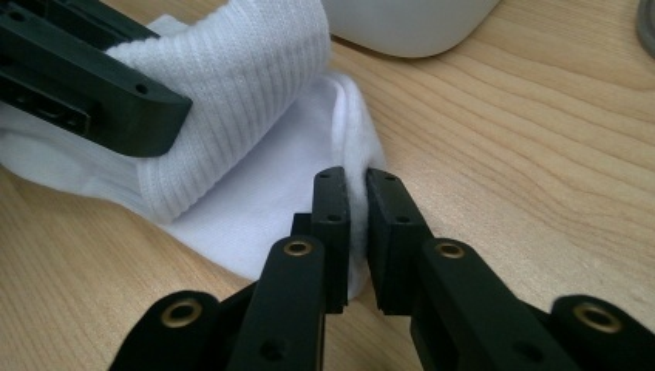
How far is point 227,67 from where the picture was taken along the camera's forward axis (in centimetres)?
9.2

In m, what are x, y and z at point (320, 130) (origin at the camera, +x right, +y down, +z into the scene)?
(-0.002, -0.021, 0.128)

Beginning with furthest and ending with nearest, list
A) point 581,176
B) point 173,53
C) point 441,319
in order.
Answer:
point 581,176
point 173,53
point 441,319

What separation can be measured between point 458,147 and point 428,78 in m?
0.037

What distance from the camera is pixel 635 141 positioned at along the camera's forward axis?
11.8 cm

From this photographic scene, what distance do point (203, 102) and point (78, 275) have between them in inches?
3.32

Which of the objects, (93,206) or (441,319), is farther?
(93,206)

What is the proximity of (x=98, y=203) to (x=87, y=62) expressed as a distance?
0.078m

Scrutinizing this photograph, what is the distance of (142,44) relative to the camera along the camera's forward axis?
8.9 cm

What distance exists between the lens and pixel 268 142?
0.418ft

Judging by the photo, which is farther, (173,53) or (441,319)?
(173,53)

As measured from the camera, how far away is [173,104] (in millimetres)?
88

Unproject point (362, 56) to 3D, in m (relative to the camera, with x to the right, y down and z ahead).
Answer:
(0.016, -0.060, 0.156)

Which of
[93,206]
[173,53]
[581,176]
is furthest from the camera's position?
[93,206]

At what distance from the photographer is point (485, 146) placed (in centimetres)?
12.5

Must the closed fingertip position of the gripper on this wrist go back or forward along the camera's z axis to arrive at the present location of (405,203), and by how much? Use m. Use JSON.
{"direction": "back", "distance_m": 0.032}

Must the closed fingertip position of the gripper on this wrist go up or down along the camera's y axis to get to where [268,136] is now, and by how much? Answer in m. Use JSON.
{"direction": "up", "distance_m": 0.025}

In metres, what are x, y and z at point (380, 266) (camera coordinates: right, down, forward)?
(0.012, 0.019, 0.078)

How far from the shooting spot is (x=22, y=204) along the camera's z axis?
0.142 meters

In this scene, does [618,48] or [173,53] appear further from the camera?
[618,48]

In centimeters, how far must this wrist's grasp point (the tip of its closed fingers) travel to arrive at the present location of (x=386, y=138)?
3.5

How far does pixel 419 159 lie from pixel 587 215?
2.22 inches

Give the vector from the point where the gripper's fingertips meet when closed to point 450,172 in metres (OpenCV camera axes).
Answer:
(0.036, -0.011, 0.009)

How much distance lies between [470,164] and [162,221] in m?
0.112

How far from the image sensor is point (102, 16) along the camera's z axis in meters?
0.106

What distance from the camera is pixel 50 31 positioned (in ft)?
0.261

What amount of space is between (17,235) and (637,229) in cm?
22.4
